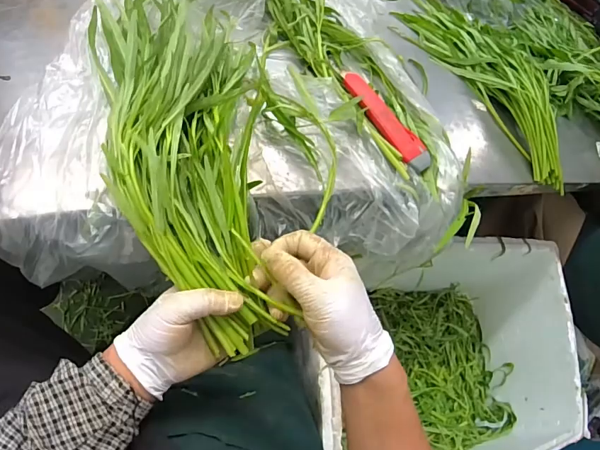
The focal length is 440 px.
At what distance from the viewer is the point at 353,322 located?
30.4 centimetres

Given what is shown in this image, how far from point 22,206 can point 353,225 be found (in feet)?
1.086

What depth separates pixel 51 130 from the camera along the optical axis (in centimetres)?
32.5

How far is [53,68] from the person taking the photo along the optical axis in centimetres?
35.2

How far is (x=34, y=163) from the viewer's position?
0.315 metres

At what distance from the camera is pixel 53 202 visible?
31.5 cm

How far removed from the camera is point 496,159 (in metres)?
0.597

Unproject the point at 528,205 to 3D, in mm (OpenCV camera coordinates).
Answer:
(585, -53, 986)

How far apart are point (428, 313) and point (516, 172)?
45.4 centimetres

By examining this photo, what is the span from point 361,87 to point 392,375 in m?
0.333

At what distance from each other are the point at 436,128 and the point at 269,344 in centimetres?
33.9

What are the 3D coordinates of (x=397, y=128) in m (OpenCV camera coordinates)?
(0.118, -0.111, 0.494)

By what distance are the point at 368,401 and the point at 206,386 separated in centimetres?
20.7

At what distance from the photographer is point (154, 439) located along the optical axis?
12.63 inches

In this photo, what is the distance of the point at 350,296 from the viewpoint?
310mm

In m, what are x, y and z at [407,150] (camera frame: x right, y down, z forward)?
(0.126, -0.084, 0.486)

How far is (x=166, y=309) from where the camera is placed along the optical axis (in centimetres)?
30.2

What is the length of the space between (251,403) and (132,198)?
269 mm
